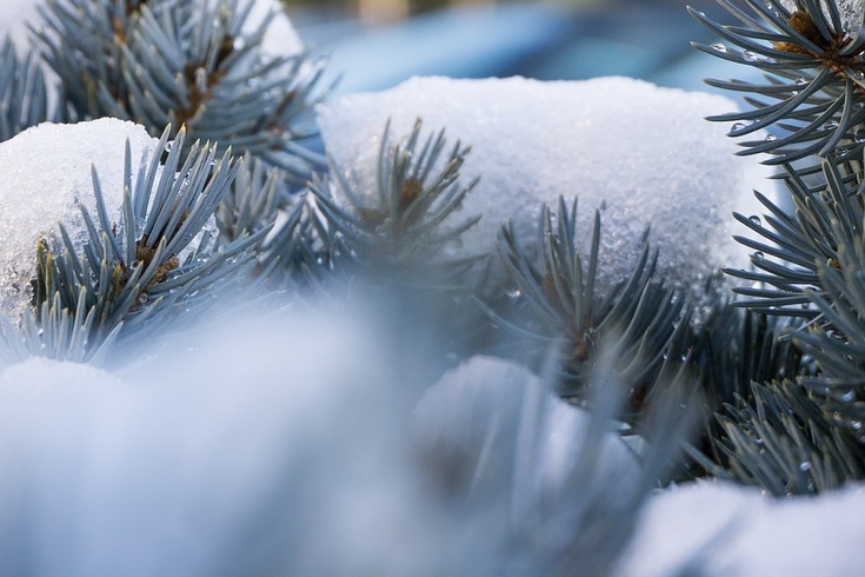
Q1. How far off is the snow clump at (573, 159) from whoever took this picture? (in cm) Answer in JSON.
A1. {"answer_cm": 41.5}

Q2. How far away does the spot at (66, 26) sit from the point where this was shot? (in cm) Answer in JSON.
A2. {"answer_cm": 42.6}

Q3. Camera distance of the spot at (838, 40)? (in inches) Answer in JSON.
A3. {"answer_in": 15.4}

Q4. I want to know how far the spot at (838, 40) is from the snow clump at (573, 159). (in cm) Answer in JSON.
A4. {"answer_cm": 8.4}

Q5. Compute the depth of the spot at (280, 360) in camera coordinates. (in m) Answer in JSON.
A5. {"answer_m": 0.343}

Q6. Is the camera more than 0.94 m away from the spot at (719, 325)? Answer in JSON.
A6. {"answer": false}

